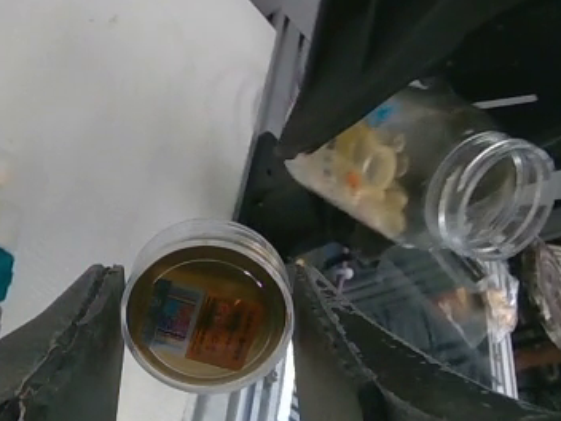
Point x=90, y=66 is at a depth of 44.1 cm.
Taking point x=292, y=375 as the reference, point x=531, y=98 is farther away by 16.9 cm.
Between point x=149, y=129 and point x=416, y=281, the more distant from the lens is point x=416, y=281.
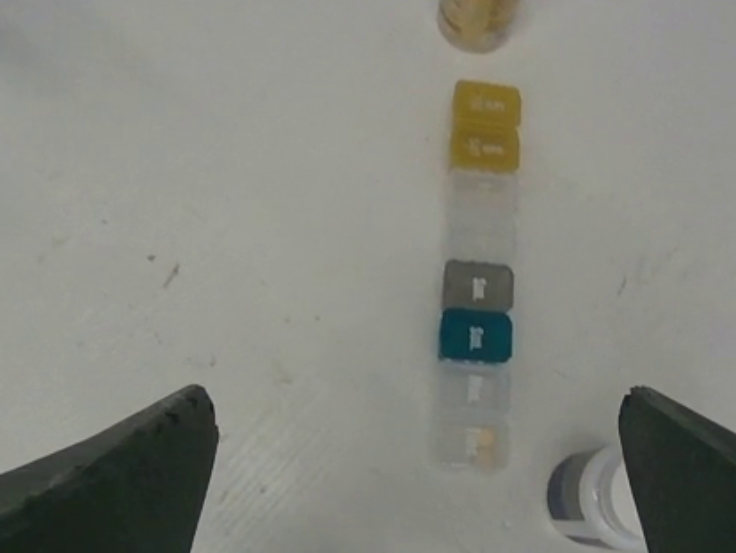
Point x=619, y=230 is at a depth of 42.0 cm.
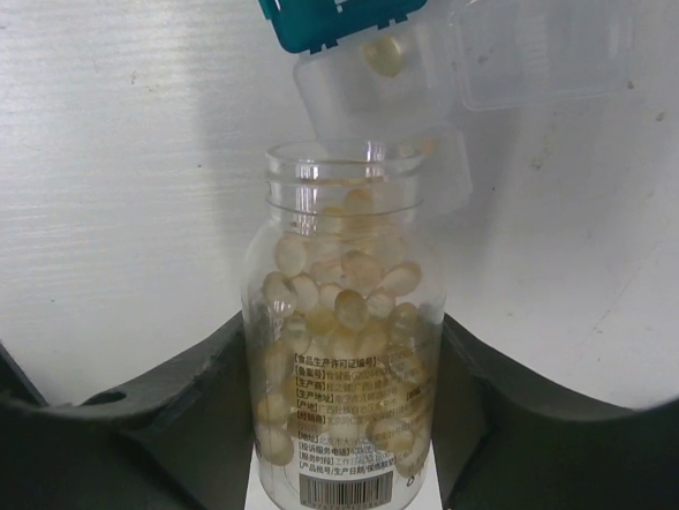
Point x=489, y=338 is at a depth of 20.0 cm.
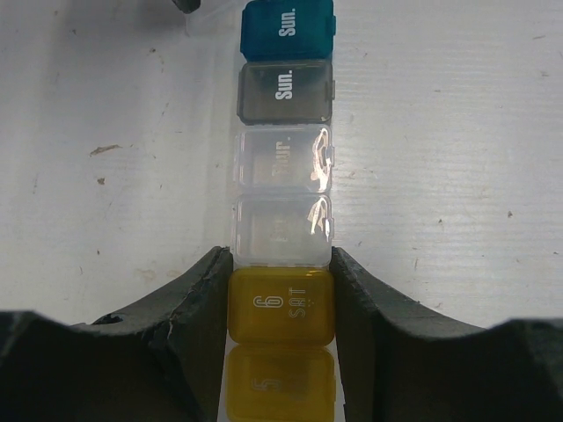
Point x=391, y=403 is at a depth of 6.8 cm.
